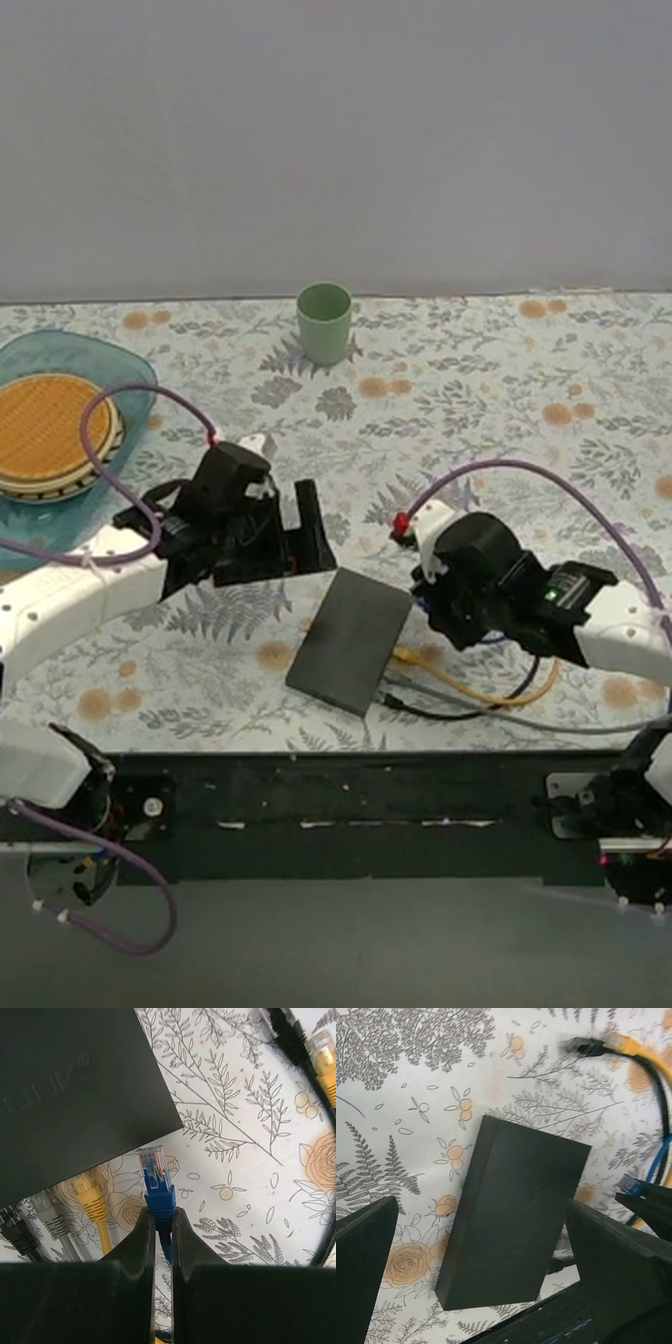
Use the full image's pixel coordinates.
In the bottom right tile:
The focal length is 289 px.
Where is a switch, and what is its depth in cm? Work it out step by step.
Pixel: (511, 1220)
Edge pixels: (485, 1306), (537, 1131)
Apparent size = √((537 − 485)² + (1306 − 1131)²) = 183 px
True size ≈ 15.5 cm
Distance = focal length × true size / apparent size = 289 × 15.5 / 183 = 24.5 cm
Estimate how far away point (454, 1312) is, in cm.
26.9
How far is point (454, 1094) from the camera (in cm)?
20.7
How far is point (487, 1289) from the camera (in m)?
0.244
